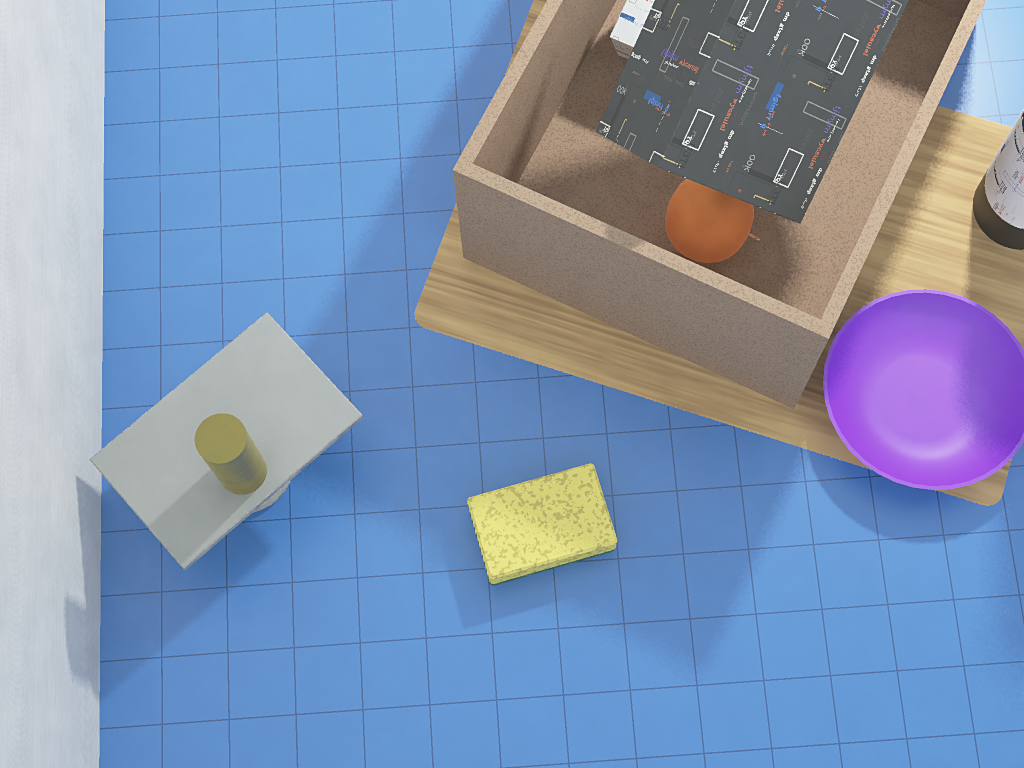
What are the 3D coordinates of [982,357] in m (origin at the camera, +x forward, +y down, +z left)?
(1.329, -0.021, -0.380)

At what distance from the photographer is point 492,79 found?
1428 millimetres

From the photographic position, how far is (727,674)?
1.266m

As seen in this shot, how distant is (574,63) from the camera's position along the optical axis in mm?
1397

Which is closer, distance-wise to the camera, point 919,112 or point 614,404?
point 919,112

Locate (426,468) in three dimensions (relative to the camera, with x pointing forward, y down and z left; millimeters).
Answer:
(1321, 68, 69)

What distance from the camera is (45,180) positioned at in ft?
4.006

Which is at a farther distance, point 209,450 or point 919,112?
point 919,112

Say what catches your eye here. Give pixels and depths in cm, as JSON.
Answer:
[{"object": "bowl", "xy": [927, 389], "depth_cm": 132.9}]

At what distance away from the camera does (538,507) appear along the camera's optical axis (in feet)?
4.196

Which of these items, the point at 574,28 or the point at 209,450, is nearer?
the point at 209,450

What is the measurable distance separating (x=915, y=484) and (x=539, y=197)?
36.9 cm

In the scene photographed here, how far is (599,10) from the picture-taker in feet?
4.585

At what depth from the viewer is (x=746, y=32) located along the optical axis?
1149 millimetres

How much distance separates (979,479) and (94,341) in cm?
71.1

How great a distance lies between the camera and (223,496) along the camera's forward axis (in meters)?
1.230

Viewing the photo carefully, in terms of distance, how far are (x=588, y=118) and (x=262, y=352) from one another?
0.359m

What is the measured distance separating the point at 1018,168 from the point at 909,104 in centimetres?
16.9
